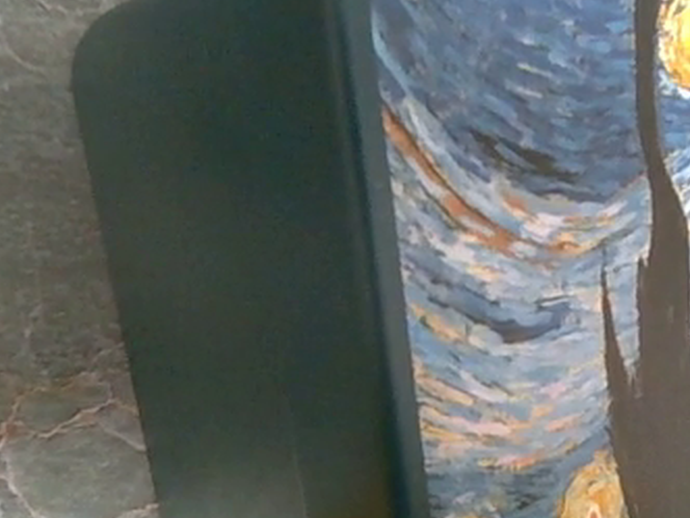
So how far away from us is point (331,273) in this picture, in inches?
about 2.5 in
Is it more than 9.3 in from the camera to point (100,117)? Answer yes or no.
no
Need the closer of point (21,215) and point (296,88) to the camera.
point (296,88)
Straight-line distance, point (21,215) to point (335,464), in inches?
about 2.7 in
Under 2 in from the camera, point (327,379)? Answer yes or no.
no
